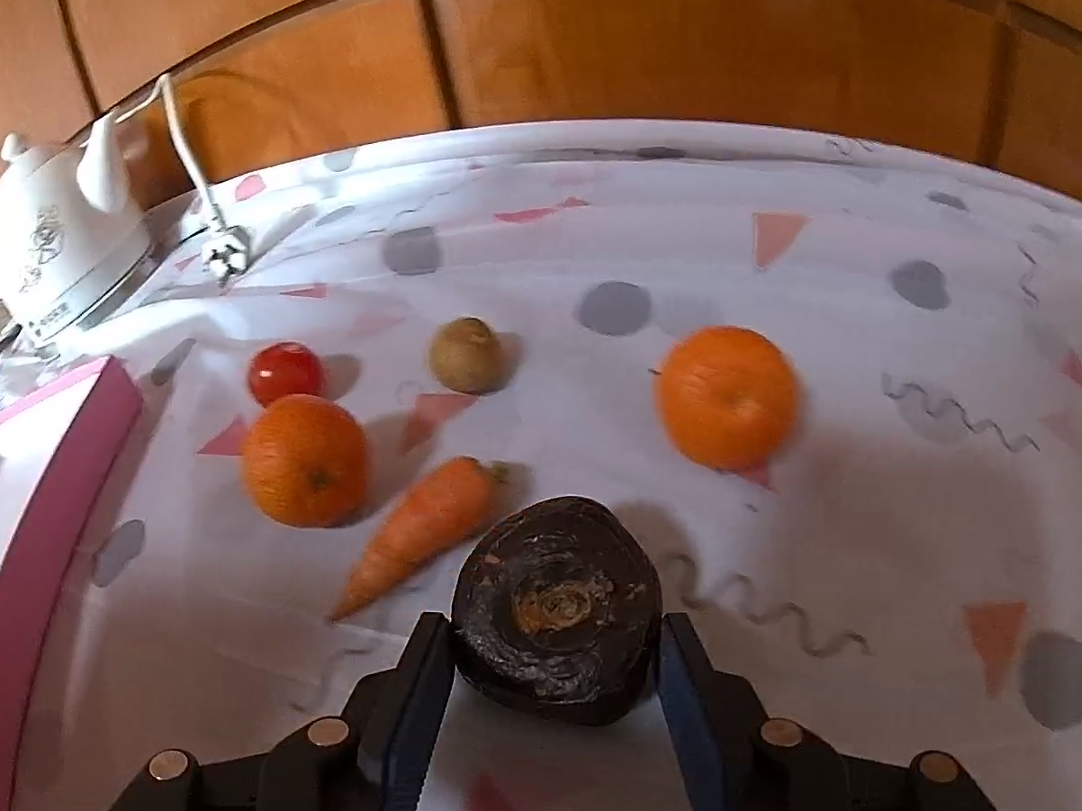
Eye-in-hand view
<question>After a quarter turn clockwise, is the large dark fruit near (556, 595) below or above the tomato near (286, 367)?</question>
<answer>Below.</answer>
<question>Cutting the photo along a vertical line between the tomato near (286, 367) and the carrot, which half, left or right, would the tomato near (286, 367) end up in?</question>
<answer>Left.</answer>
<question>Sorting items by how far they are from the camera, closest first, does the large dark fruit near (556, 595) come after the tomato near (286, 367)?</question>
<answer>No.</answer>
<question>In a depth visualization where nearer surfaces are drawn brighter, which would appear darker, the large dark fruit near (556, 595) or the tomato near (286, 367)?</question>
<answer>The tomato.</answer>
